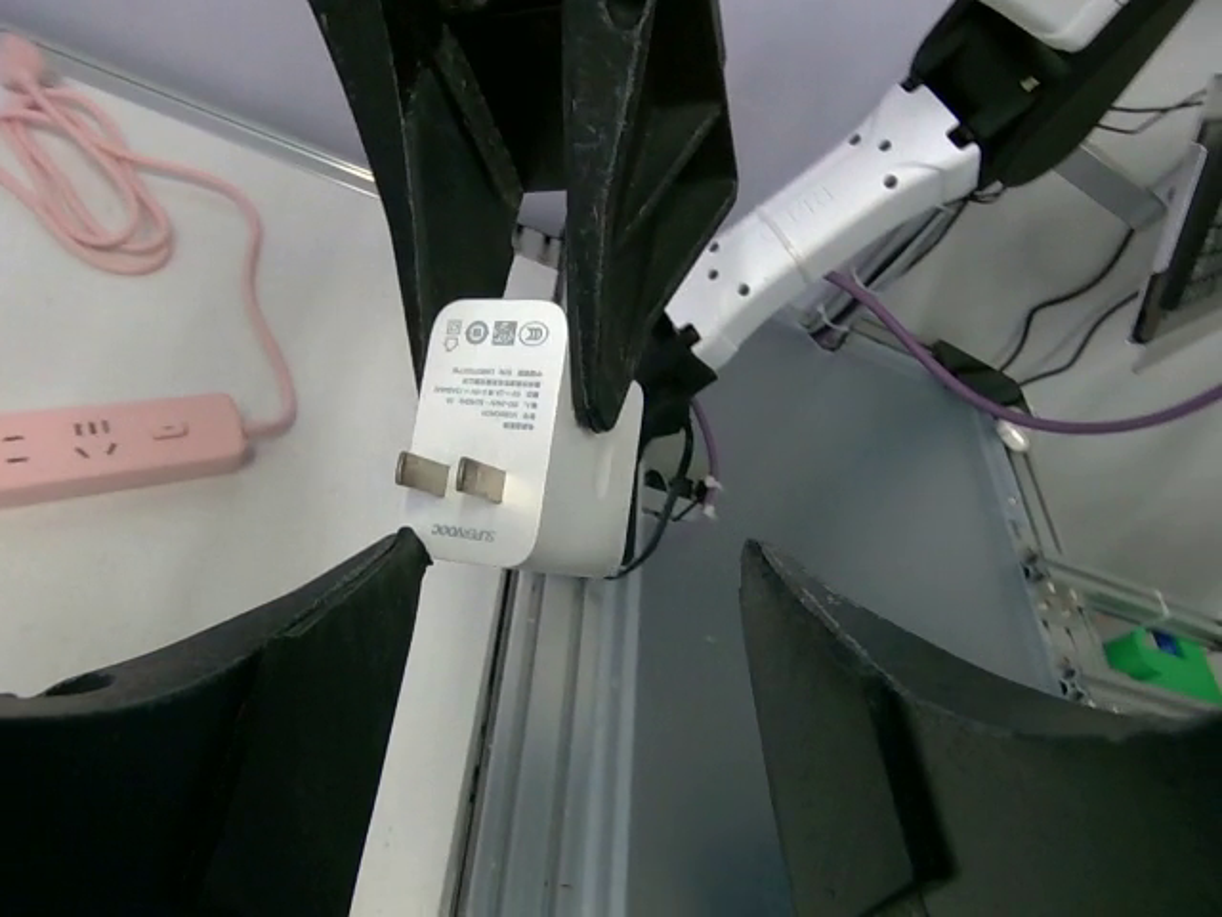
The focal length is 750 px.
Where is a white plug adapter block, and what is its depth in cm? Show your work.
Pixel: (510, 486)
Endpoints: (504, 566), (541, 301)
Apparent size = √((541 - 504)² + (566 - 301)²) = 268 px
Physical size ≈ 5.3 cm
Distance from the camera = focal length · physical size / apparent size = 750 · 5.3 / 268 = 14.8 cm
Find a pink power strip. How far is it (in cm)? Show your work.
Pixel: (62, 453)
Endpoints: (114, 406), (125, 487)
Apparent size = √((125 - 114)² + (487 - 406)²) = 82 px
Physical size ≈ 4.7 cm
Distance from the camera = focal length · physical size / apparent size = 750 · 4.7 / 82 = 43.0 cm
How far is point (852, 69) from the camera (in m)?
0.633
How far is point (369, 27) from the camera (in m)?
0.147
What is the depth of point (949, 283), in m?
0.903
